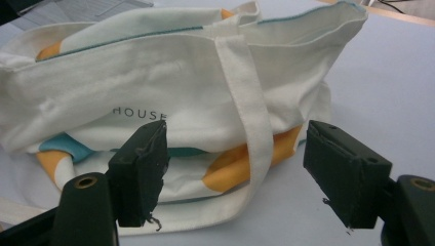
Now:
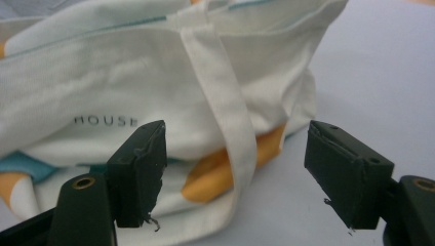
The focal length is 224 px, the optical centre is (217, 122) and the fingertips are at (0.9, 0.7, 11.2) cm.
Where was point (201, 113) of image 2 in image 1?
[226, 112]
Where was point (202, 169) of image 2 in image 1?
[222, 163]
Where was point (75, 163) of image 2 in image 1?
[109, 149]
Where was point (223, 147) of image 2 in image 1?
[244, 141]
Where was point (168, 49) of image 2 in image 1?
[202, 54]
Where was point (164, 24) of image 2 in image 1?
[200, 32]
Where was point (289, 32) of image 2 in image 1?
[309, 46]
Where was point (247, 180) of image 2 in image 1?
[263, 173]
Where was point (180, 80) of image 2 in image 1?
[209, 82]
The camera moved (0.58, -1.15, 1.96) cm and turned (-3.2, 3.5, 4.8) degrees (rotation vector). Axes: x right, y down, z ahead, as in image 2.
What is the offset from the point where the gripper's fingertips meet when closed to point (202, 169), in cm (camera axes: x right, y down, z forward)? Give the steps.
Match in image 1: (222, 163)
Lens distortion: small
With the camera's turn undone = (222, 163) rotated by (3.2, -3.5, -4.8) degrees = (211, 150)
Parallax in y = 150 - 169 = -19 px
Pixels from centre = 150 - 122 = 28 px
Depth = (focal length * move down - pixels from centre * move ahead) / parallax = (224 * (-1.15) - 28 * 1.96) / (-19) = (-257.6 - 54.88) / (-19) = -312.48 / (-19) = 16.4 cm
Right of the camera = (x - centre x) * depth / focal length = (202 - 217) * 16.4 / 224 = -1.1 cm
Down from the camera = (y - centre y) * depth / focal length = (169 - 122) * 16.4 / 224 = 3.4 cm
Offset = (right, down, depth) - fingertips = (-1.1, 3.4, 16.4) - (0.9, 0.7, 11.2) = (-2.0, 2.7, 5.2) cm
Is that point where the fingertips would close? no
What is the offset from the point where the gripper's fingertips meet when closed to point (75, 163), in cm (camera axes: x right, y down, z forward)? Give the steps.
Match in image 1: (109, 149)
Lens distortion: small
With the camera's turn undone = (109, 149) rotated by (3.2, -3.5, -4.8) degrees = (95, 147)
Parallax in x = 95 - 75 = 20 px
Pixels from centre = 95 - 217 = -122 px
Depth = (focal length * move right - pixels from centre * move ahead) / parallax = (224 * 0.58 - (-122) * 1.96) / 20 = (129.92 - (-239.12)) / 20 = 369.04 / 20 = 18.5 cm
Right of the camera = (x - centre x) * depth / focal length = (75 - 217) * 18.5 / 224 = -11.7 cm
Down from the camera = (y - centre y) * depth / focal length = (163 - 122) * 18.5 / 224 = 3.4 cm
Offset = (right, down, depth) - fingertips = (-11.7, 3.4, 18.5) - (0.9, 0.7, 11.2) = (-12.6, 2.7, 7.3) cm
Is that point where the fingertips would close? no
